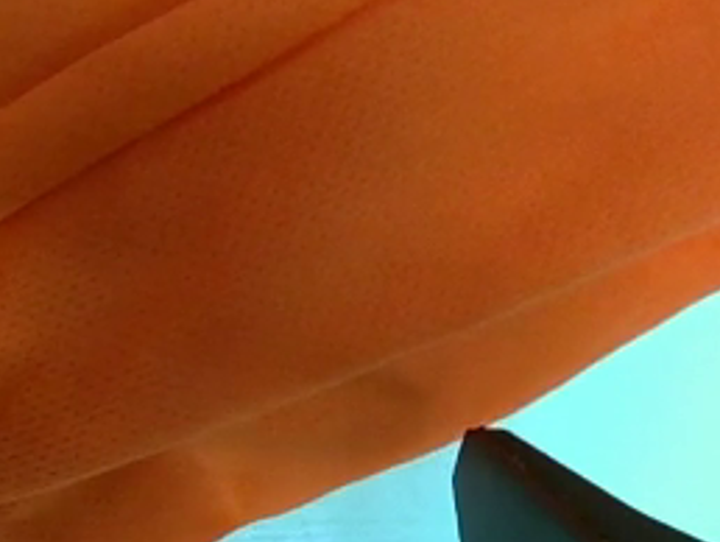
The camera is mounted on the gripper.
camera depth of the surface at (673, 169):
164 mm
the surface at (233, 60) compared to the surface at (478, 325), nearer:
the surface at (233, 60)
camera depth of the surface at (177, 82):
134 mm
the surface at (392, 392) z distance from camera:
166 mm
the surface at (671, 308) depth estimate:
187 mm
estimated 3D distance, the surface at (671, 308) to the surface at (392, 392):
52 mm
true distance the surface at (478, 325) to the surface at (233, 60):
55 mm
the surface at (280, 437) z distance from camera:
161 mm
